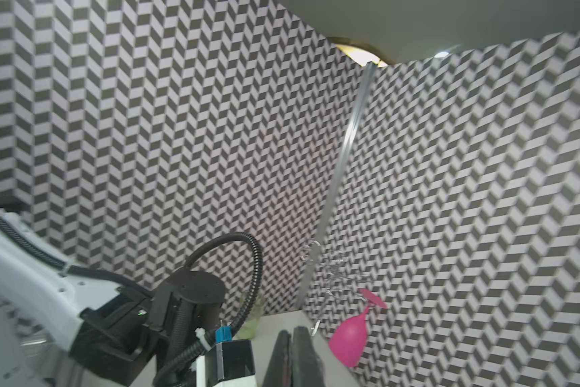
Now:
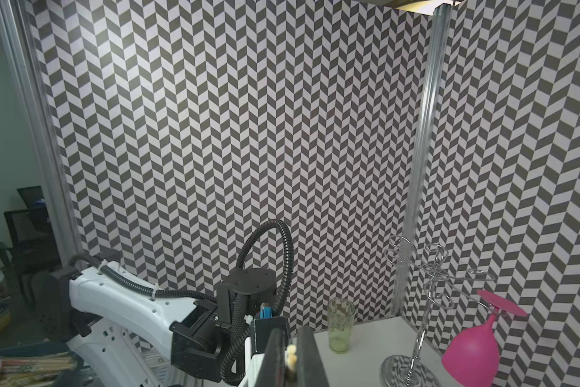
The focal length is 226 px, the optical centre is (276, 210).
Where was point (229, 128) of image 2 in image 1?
[171, 101]
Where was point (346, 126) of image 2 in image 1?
[284, 134]
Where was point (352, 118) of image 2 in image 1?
[290, 128]
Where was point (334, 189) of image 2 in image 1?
[265, 189]
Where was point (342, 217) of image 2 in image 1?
[266, 215]
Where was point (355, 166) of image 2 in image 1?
[286, 171]
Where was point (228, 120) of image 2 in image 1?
[171, 92]
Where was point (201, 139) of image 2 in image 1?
[135, 101]
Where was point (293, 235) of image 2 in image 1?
[220, 225]
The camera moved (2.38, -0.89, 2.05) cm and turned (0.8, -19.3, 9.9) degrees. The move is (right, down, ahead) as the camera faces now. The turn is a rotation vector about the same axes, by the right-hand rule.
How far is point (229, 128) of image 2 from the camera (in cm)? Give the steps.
Match in image 1: (171, 101)
Lens distortion: small, but non-square pixels can throw off triangulation
Depth by eye ~ 60.4 cm
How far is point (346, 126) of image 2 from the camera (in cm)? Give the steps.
Match in image 1: (284, 134)
Lens distortion: small
With the camera's turn undone = (284, 134) rotated by (-0.8, 19.3, -9.9) degrees = (349, 126)
Parallax in x = 349 - 346 = 3 px, too small to triangulate
Depth by eye ~ 67.7 cm
